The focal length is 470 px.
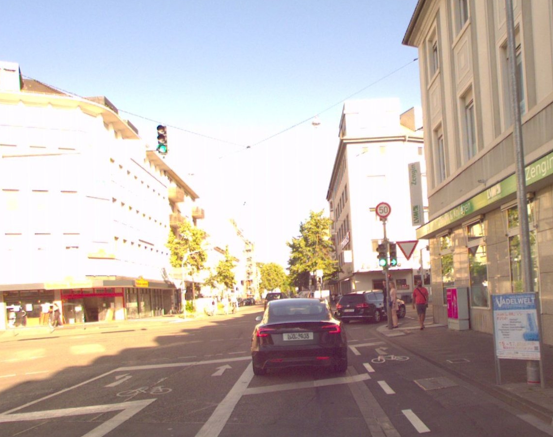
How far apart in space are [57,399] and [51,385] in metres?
1.89

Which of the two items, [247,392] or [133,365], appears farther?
[133,365]

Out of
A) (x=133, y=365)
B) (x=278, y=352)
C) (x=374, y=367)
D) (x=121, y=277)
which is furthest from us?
(x=121, y=277)

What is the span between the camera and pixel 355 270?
45.7m

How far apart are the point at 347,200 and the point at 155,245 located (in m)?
20.2

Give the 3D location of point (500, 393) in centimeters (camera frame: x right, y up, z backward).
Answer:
(291, -223, -573)

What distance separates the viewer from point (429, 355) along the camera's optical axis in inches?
369

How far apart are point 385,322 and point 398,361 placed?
10769 mm

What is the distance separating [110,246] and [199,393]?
32.0 metres

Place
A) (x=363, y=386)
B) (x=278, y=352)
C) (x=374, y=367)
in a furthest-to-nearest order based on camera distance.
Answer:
(x=374, y=367)
(x=278, y=352)
(x=363, y=386)

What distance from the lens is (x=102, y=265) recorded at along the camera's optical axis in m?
36.3

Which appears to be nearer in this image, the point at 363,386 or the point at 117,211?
the point at 363,386

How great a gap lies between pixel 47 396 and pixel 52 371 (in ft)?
12.4

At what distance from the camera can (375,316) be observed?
20165mm

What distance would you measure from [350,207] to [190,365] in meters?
38.0

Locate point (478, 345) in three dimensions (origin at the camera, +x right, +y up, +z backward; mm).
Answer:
(4575, -2821, -10159)

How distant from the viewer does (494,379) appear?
6341mm

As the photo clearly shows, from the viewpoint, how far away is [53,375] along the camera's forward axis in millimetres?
10579

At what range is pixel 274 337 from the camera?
317 inches

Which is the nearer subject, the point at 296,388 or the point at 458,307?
the point at 296,388

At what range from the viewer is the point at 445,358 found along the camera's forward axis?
8739 millimetres

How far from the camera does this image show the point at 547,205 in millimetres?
9510

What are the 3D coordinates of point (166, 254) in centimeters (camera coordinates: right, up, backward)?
(-1188, -406, -5216)
